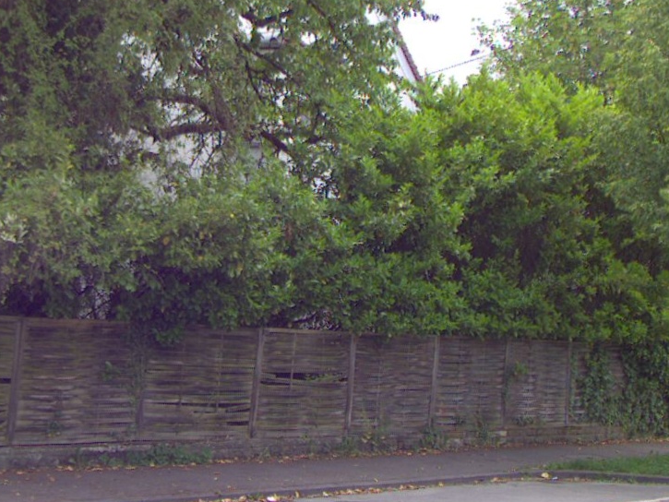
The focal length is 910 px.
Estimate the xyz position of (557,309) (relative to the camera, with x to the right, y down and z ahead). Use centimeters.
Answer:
(379, 104, 1704)

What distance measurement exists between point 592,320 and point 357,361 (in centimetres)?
550

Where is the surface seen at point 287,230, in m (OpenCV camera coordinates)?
(-0.68, -0.27, 12.90)

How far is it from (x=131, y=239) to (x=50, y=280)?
1.24 m

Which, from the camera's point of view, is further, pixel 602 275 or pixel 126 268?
pixel 602 275

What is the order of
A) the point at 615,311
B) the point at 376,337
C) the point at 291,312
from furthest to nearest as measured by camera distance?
the point at 615,311 > the point at 376,337 > the point at 291,312

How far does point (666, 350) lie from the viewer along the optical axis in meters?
18.9

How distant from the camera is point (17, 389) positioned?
10110mm

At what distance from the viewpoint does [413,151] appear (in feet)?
46.3

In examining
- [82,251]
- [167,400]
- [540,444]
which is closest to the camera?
[82,251]

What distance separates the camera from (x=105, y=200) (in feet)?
33.9

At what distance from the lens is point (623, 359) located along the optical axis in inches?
730

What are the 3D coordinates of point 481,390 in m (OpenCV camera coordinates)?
(2.37, 2.26, 15.85)

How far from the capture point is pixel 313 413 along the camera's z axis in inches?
523

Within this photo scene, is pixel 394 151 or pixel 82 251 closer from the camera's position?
pixel 82 251

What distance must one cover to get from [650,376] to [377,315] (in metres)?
7.89

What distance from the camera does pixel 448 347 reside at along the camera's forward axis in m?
15.3

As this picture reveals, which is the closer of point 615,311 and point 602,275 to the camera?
point 602,275

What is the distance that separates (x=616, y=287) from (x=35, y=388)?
1145cm

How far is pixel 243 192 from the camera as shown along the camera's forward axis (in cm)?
1087

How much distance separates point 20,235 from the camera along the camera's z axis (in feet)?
29.2

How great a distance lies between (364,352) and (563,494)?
12.8 ft

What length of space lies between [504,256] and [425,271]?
130 cm
